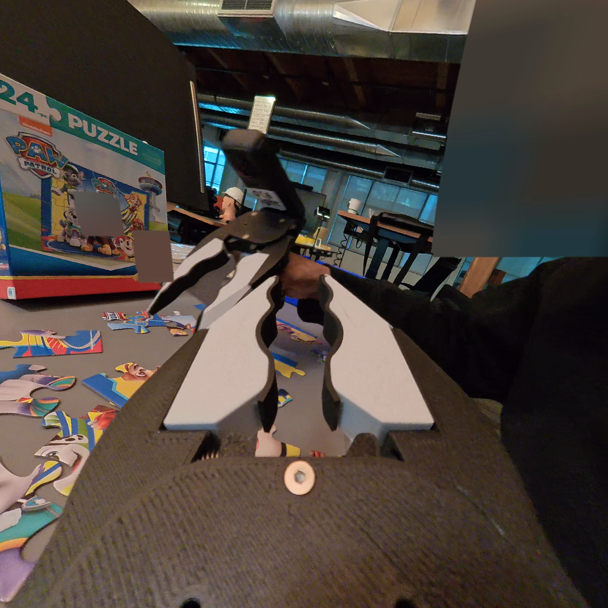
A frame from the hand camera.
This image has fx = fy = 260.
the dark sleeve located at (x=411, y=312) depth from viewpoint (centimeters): 37.1
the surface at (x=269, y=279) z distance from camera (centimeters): 12.7
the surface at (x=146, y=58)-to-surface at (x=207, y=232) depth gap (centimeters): 231.4
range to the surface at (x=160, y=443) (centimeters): 5.9
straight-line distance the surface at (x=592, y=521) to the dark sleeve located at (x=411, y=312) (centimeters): 24.4
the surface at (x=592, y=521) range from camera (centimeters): 16.6
